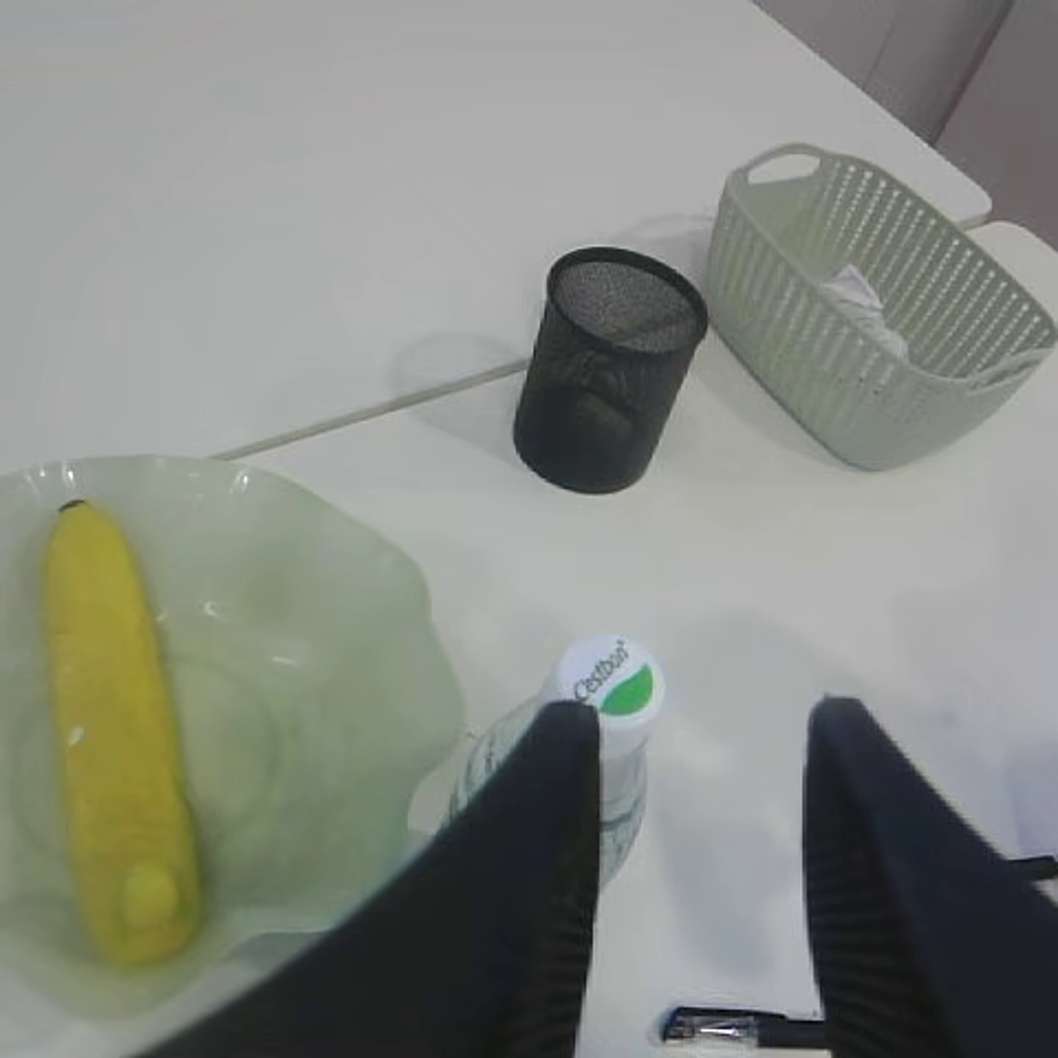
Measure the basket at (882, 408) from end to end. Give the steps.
True span ≈ 21.7 cm
Edges: (731, 174), (979, 422)
Span in the image = √((979 - 731)² + (422 - 174)²) = 351 px
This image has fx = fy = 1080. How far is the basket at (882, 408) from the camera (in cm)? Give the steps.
Distance = focal length · true span / span in the image = 1080 · 21.7 / 351 = 66.8 cm
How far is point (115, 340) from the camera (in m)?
0.558
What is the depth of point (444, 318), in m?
0.646
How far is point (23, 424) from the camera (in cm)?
50.8
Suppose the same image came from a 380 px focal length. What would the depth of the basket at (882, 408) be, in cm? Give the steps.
Distance = focal length · true span / span in the image = 380 · 21.7 / 351 = 23.5 cm
